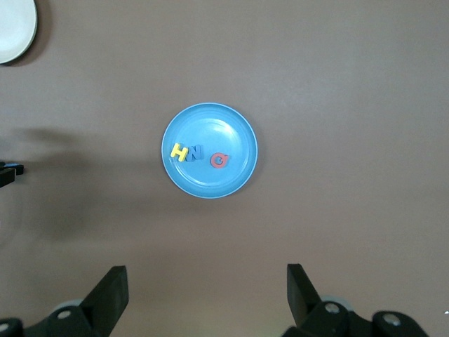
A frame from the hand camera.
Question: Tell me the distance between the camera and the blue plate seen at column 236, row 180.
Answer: roughly 57.8 centimetres

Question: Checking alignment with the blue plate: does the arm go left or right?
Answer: right

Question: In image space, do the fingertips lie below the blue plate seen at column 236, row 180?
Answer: yes

